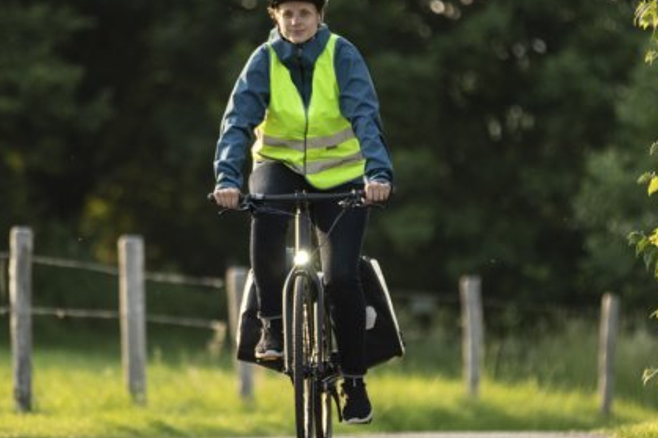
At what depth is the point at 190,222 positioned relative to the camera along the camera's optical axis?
2867 inches

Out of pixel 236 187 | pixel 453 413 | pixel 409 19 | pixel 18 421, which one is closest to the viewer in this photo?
pixel 236 187

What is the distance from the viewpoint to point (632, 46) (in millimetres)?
64649

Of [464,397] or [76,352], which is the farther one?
[76,352]

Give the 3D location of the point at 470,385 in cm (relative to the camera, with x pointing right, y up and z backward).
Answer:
(157, -184, -4261)

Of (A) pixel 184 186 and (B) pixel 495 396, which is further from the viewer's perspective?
(A) pixel 184 186

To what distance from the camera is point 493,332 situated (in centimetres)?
6442

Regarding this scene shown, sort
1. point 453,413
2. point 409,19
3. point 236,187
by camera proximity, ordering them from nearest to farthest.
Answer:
point 236,187, point 453,413, point 409,19

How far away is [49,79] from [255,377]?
2205 centimetres

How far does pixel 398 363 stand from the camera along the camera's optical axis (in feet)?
175

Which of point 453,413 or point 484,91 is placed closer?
point 453,413

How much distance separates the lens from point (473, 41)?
6240 centimetres

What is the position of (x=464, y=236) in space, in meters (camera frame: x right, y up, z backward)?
(2.23, -0.29, -63.59)

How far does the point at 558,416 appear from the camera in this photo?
4339cm

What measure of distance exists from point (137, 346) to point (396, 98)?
2962 cm

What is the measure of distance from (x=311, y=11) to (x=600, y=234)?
44.5 metres

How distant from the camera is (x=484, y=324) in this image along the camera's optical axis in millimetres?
64672

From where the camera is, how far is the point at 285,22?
17962 mm

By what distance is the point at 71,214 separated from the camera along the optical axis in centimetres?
7157

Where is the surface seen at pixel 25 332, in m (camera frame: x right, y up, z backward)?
(-2.33, -0.87, -29.60)

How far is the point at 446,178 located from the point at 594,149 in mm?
2744

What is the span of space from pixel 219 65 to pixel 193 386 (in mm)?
27892

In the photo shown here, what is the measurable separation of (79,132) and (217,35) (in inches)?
131
